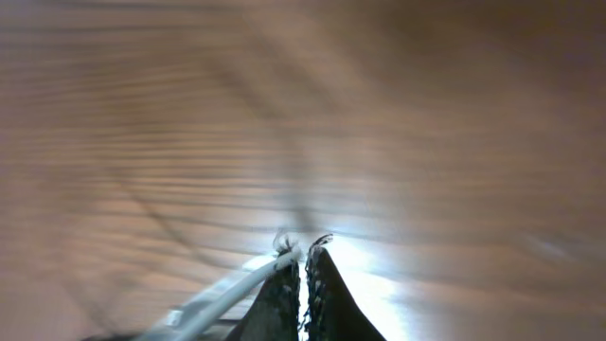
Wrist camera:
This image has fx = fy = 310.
What's the depth of the spot at pixel x=195, y=130 in this frame?

Maybe 21.6 cm.

Say the depth of the spot at pixel x=495, y=57.

Depth: 17.0 cm.

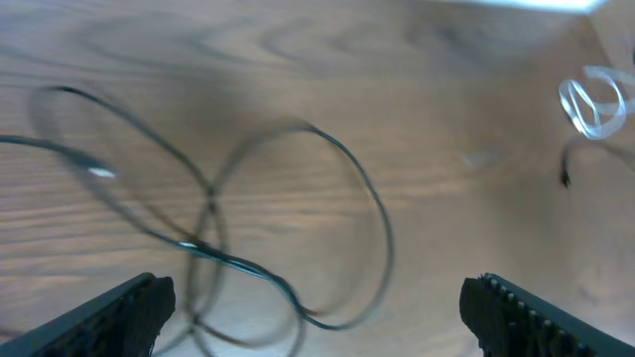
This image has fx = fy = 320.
What's the depth of the spot at pixel x=105, y=144 in this frame?

Maybe 32.0 cm.

Say the depth of the spot at pixel x=27, y=285.

Depth: 26.7 cm.

